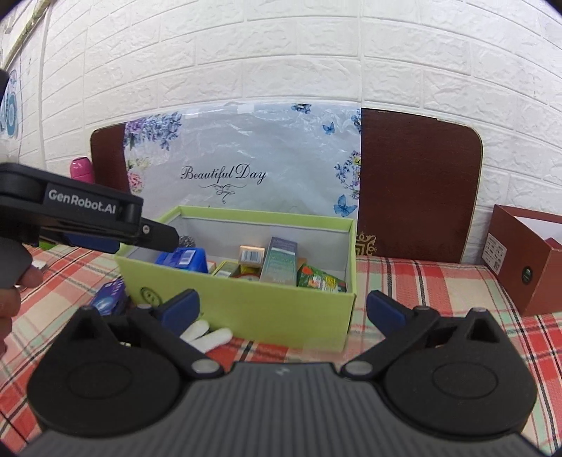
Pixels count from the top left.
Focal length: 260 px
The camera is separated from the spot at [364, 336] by 10.6 in.
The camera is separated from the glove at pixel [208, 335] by 10.2 in.
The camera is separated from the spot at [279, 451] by 1.3 in.
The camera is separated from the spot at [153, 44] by 15.7 in.
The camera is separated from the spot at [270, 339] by 10.3 in.
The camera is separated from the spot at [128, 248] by 11.5 in.
